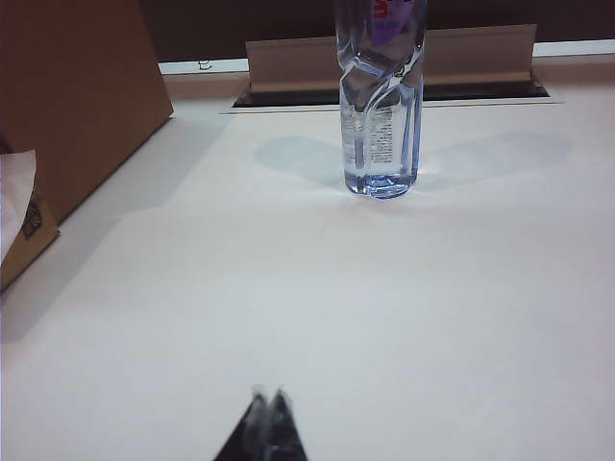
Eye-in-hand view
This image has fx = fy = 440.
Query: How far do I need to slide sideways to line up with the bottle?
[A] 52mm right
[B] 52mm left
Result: [A] 52mm right
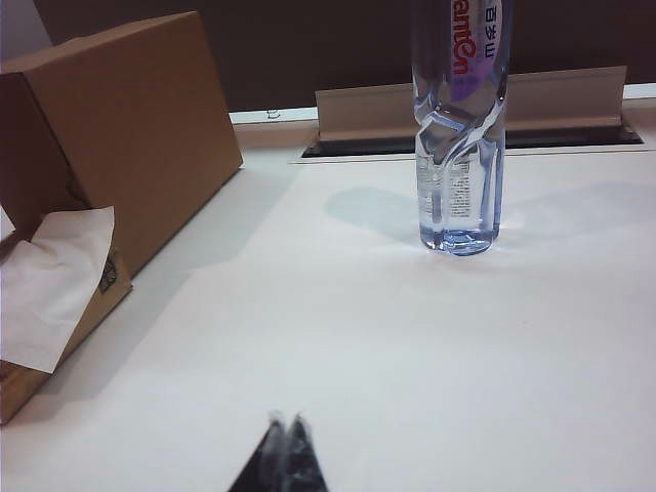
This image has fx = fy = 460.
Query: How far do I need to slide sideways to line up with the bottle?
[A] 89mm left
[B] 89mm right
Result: [B] 89mm right
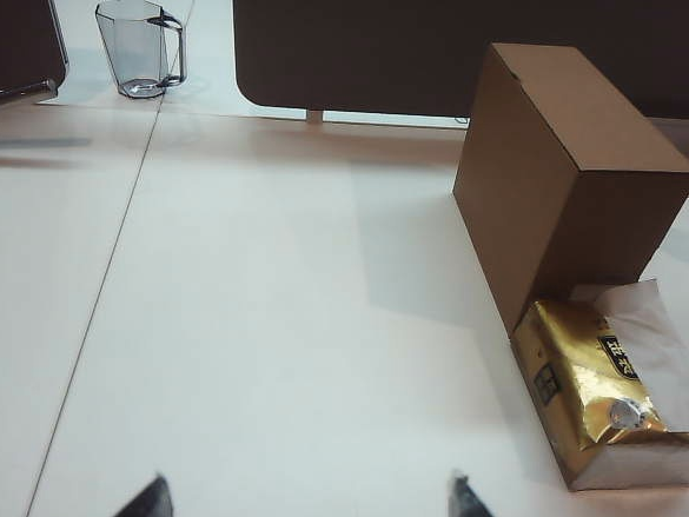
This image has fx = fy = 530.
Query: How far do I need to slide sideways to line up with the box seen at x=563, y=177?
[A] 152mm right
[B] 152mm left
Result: [A] 152mm right
